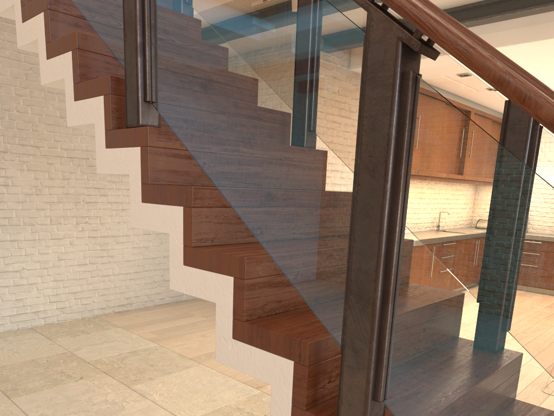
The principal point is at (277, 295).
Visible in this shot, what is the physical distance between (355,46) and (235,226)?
0.72 metres

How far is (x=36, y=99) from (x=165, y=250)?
2.09 meters

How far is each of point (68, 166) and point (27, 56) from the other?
1.01m

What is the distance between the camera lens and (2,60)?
13.9 feet

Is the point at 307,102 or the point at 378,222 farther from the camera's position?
the point at 307,102

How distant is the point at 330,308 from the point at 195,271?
512mm

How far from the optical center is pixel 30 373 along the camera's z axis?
370 centimetres

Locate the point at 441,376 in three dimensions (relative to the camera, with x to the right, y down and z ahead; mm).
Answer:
(359, 176, 1028)

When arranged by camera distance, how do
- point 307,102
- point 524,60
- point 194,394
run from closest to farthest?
point 307,102
point 194,394
point 524,60

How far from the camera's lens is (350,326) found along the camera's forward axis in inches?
44.5

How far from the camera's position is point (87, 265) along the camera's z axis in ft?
16.9

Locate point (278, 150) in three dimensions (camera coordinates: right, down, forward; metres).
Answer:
(0.01, -0.39, 1.26)

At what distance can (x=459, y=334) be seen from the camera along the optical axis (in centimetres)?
99

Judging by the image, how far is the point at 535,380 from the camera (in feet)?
2.94

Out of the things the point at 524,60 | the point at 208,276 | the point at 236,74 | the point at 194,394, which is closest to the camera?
the point at 236,74

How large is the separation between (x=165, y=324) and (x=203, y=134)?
3865mm

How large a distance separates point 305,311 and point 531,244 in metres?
0.77

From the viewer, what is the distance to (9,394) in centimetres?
332

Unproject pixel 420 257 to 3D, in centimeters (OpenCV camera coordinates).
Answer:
(31, -8, 103)

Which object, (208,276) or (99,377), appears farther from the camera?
(99,377)

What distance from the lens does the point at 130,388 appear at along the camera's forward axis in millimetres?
3516

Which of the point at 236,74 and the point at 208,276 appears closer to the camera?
the point at 236,74

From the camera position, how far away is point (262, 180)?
52.0 inches
